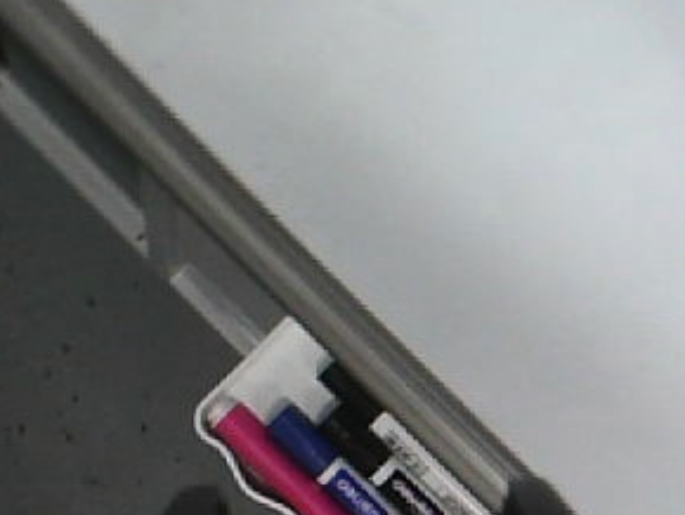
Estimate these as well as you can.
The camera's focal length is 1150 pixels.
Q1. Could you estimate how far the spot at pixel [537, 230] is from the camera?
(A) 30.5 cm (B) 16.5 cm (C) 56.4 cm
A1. A

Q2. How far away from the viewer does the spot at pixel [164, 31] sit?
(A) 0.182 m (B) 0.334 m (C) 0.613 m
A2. B

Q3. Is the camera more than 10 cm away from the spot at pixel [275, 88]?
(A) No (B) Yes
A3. B

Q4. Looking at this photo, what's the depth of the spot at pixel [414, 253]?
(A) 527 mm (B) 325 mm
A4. B

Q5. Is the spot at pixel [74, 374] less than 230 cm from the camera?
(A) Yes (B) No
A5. A

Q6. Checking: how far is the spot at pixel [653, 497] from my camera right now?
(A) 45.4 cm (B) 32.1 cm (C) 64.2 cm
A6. B

